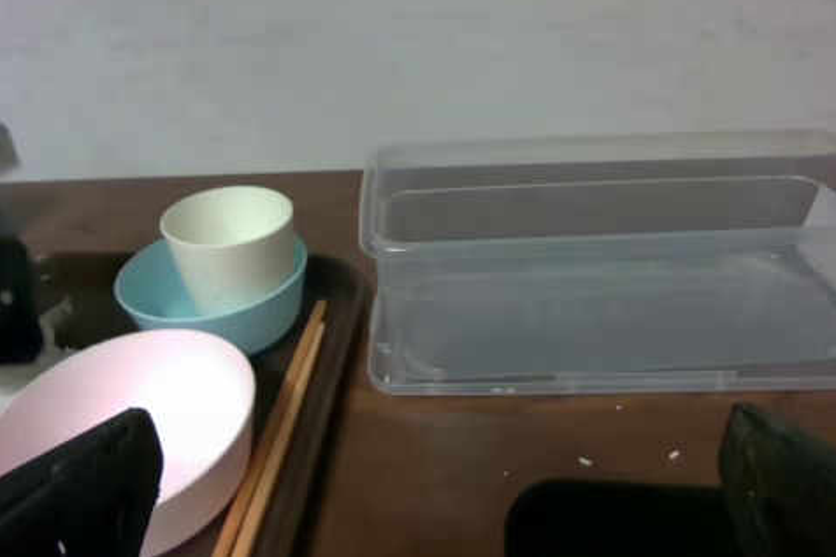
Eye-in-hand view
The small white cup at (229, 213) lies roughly 306 mm from the fingertips.
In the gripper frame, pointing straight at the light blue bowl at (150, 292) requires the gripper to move down.
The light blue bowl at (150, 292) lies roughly 325 mm from the fingertips.
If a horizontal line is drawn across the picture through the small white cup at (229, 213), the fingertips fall below it.
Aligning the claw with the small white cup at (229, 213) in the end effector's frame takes 130 mm left and 61 mm down.
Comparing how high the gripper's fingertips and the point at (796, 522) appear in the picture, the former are higher.
